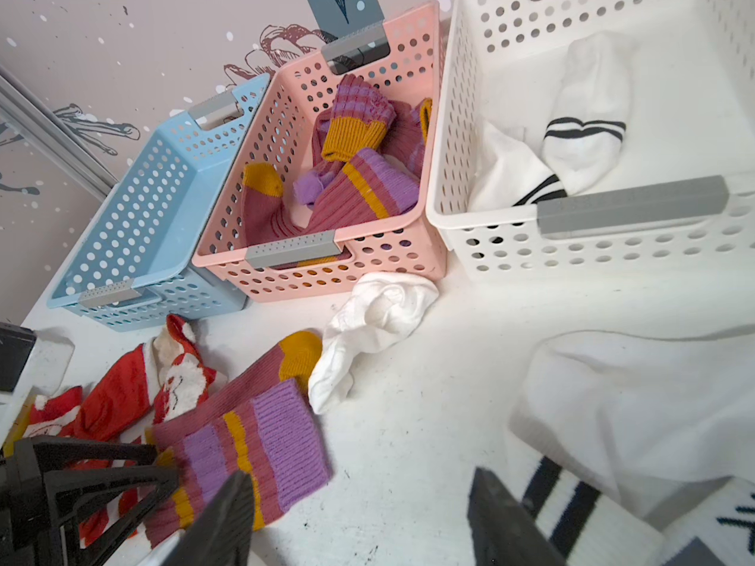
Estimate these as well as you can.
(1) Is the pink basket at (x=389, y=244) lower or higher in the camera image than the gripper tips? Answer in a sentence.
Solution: The pink basket at (x=389, y=244) is higher in the camera image.
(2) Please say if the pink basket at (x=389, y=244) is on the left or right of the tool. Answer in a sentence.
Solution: Relative to my fingers, the pink basket at (x=389, y=244) is on my right.
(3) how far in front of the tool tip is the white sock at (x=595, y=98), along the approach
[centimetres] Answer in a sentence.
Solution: Measured along the approach axis, the fingertips are short of the white sock at (x=595, y=98) by 29.3 centimetres.
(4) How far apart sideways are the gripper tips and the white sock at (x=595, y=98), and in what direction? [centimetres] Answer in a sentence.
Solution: Taken left-right from the claw, the white sock at (x=595, y=98) is located 19.5 centimetres right.
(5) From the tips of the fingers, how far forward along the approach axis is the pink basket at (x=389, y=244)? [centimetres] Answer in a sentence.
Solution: In the gripper's forward direction, the gap from the tips to the pink basket at (x=389, y=244) measures 19.9 centimetres.
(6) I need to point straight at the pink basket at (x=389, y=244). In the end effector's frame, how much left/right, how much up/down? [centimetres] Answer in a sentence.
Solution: To line the gripper up with the pink basket at (x=389, y=244) in its own frame, it should move 2.1 centimetres right and 3.0 centimetres down.
